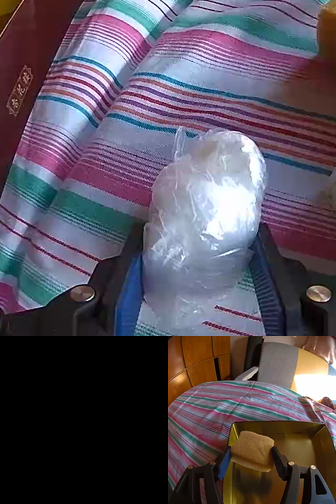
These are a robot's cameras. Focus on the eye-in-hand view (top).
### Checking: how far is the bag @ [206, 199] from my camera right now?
10.0 cm

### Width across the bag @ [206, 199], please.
3.6 cm

